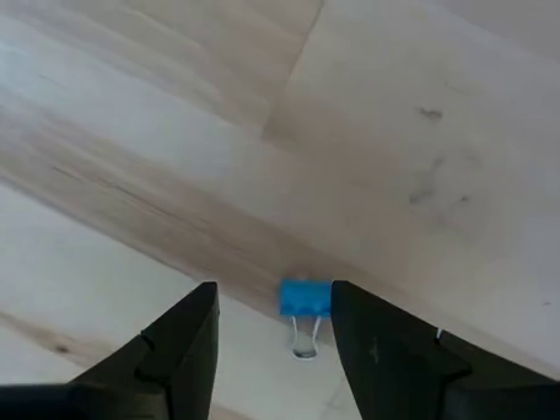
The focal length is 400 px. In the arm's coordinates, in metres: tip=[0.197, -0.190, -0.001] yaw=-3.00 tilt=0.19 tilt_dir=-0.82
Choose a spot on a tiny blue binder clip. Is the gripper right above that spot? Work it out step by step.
Tiny blue binder clip: at (303, 301)
Spot straight below the gripper: (272, 282)
Error right in the image ~ 0.009 m
Error up in the image ~ -0.005 m
Image right, in the arm's axes = (cos(yaw), sin(yaw)) = (cos(-3.00), sin(-3.00)) = (-0.990, -0.141)
Image up, in the arm's axes = (-sin(yaw), cos(yaw)) = (0.141, -0.990)
Move = error right * image right + error up * image up = 0.009 * (-0.990, -0.141) + (-0.005) * (0.141, -0.990) = (-0.010, 0.004) m
Goal = tip + move = (0.197, -0.190) + (-0.010, 0.004) = (0.187, -0.186) m
Length of the move = sqrt((-0.010)**2 + 0.004**2) = 0.011 m
Lined up (within 0.02 m)? 0.011 < 0.02, so yes
